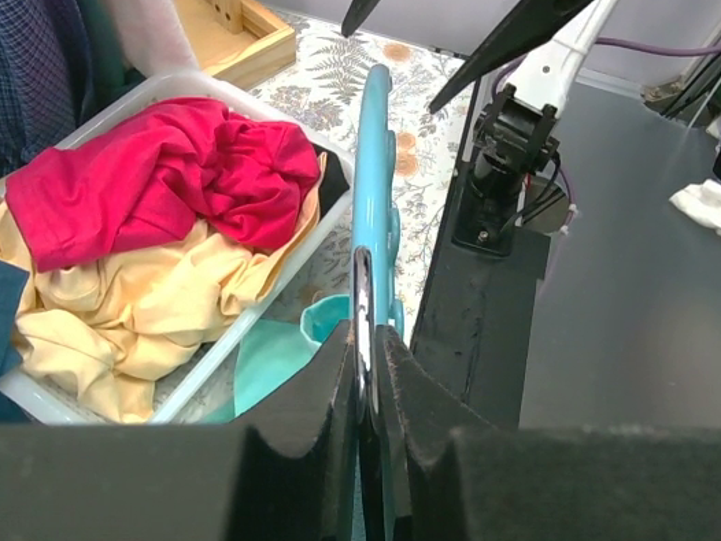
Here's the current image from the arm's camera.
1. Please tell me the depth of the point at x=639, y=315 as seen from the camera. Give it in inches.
23.7 inches
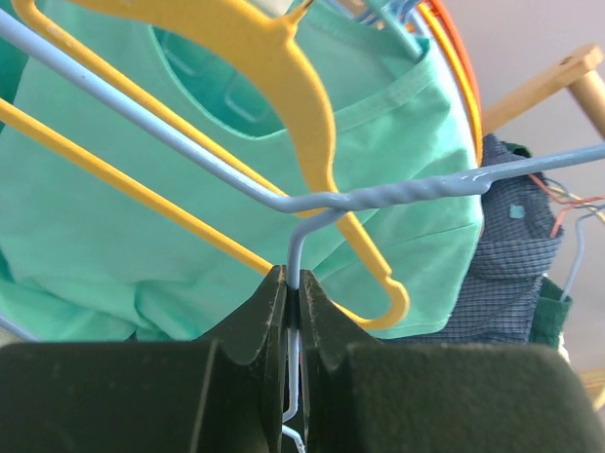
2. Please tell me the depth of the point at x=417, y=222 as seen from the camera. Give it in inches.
11.4 inches
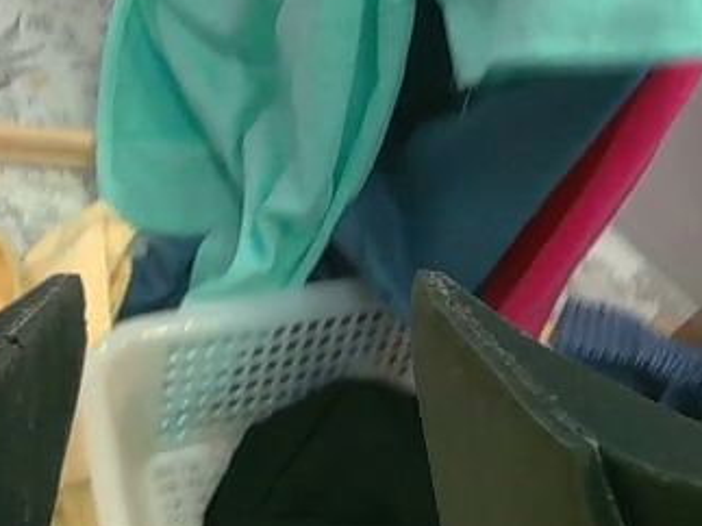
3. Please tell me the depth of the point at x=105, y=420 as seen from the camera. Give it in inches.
16.1 inches
